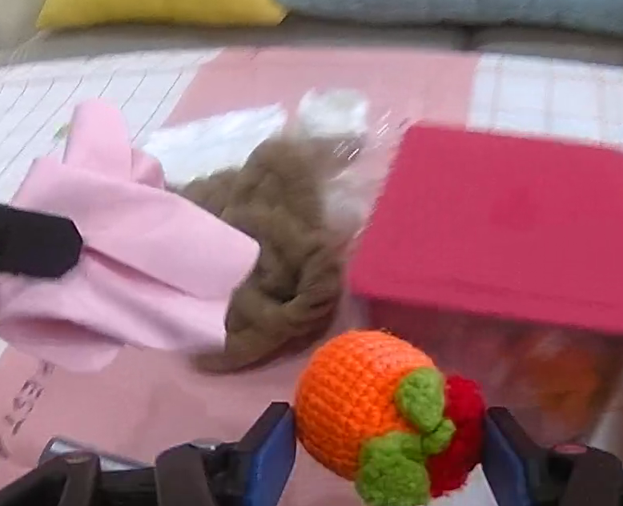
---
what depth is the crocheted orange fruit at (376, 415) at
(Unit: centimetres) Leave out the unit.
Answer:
12.5
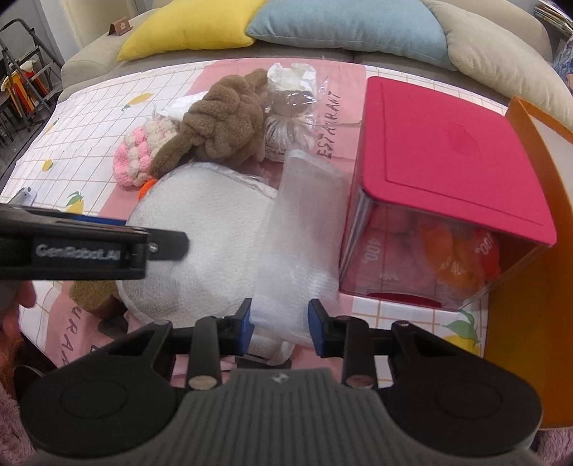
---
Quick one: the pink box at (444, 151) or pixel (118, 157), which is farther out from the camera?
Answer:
pixel (118, 157)
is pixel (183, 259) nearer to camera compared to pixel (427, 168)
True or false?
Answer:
False
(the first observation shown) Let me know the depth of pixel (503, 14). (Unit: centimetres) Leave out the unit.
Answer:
59.6
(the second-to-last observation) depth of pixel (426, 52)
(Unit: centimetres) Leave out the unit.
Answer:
58.6
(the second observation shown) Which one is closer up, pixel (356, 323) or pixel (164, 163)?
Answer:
pixel (356, 323)
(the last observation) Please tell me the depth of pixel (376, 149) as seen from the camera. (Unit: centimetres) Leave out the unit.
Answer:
11.8
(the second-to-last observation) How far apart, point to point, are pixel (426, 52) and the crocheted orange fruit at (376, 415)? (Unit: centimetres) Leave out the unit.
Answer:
53.0
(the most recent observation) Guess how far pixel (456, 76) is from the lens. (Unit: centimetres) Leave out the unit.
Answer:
39.0
